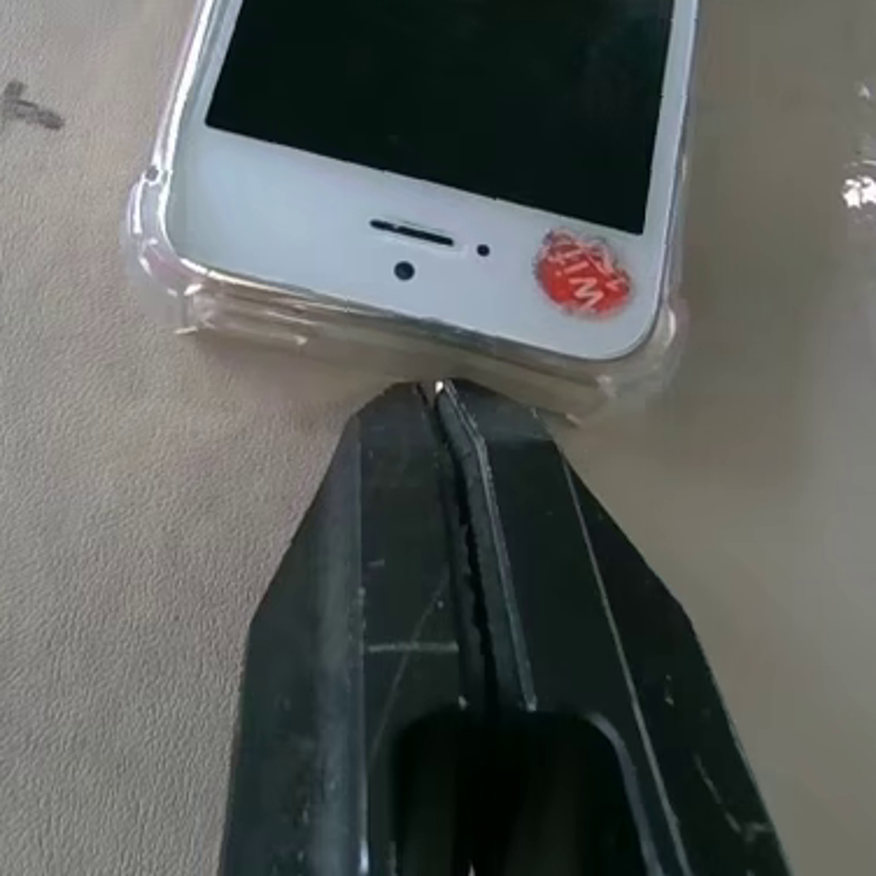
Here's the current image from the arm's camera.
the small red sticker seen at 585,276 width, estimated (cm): 1.1
